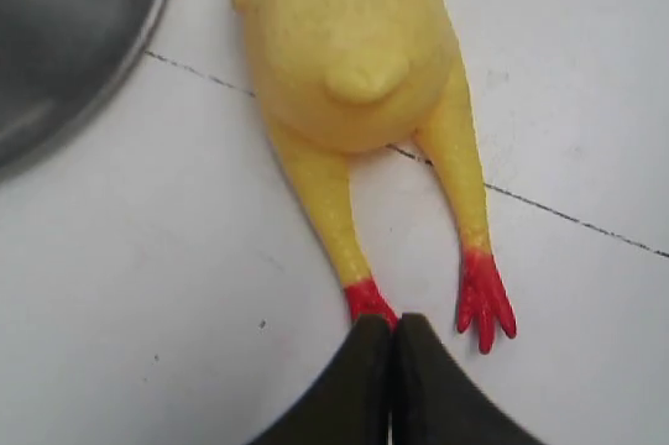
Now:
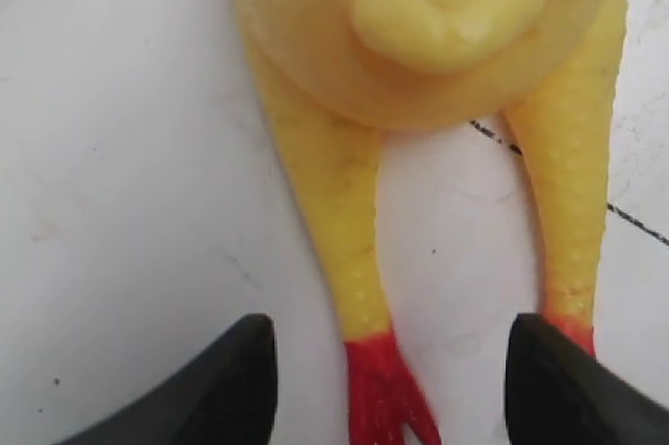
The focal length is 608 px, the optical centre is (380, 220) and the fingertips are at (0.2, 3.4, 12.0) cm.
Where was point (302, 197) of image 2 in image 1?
[307, 202]
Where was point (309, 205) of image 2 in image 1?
[312, 206]
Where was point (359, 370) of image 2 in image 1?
[354, 302]
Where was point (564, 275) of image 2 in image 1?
[467, 224]
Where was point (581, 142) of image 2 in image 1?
[459, 146]
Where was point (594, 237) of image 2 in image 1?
[479, 199]
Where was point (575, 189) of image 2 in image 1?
[462, 172]
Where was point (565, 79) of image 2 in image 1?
[441, 113]
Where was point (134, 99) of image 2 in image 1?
[194, 171]
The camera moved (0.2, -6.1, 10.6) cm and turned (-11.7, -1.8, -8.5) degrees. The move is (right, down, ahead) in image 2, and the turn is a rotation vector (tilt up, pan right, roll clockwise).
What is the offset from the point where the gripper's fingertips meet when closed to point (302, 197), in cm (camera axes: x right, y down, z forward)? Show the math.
Match in image 1: (307, 202)
Lens distortion: small
With the camera's turn undone = (307, 202) rotated by (11.7, 1.8, 8.5) degrees = (337, 66)
Shift in y = 66 - 197 = -131 px
Pixels from centre = 66 - 220 = -154 px
Depth = (focal length × move down - pixels from centre × move ahead) / shift = (608 × (-6.1) - (-154) × 10.6) / (-131) = (-3708.8 - (-1632.4)) / (-131) = -2076.4 / (-131) = 15.9 cm
Right of the camera = (x - centre x) × depth / focal length = (302 - 380) × 15.9 / 608 = -2.0 cm
Down from the camera = (y - centre y) × depth / focal length = (197 - 220) × 15.9 / 608 = -0.6 cm
From the fingertips = (right, down, depth) - fingertips = (-2.0, -0.6, 15.9) - (0.2, 3.4, 12.0) = (-2.2, -4.0, 3.9) cm
Would closing now pinch that exact spot? no
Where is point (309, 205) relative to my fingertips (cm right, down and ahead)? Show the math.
Match in image 1: (312, 206)
Lens distortion: small
With the camera's turn undone = (312, 206) rotated by (11.7, 1.8, 8.5) degrees = (342, 71)
Shift in y = 71 - 205 = -134 px
Pixels from centre = 71 - 220 = -149 px
Depth = (focal length × move down - pixels from centre × move ahead) / shift = (608 × (-6.1) - (-149) × 10.6) / (-134) = (-3708.8 - (-1579.4)) / (-134) = -2129.4 / (-134) = 15.9 cm
Right of the camera = (x - centre x) × depth / focal length = (309 - 380) × 15.9 / 608 = -1.9 cm
Down from the camera = (y - centre y) × depth / focal length = (205 - 220) × 15.9 / 608 = -0.4 cm
From the fingertips = (right, down, depth) - fingertips = (-1.9, -0.4, 15.9) - (0.2, 3.4, 12.0) = (-2.1, -3.8, 3.9) cm
Would closing now pinch that exact spot? no
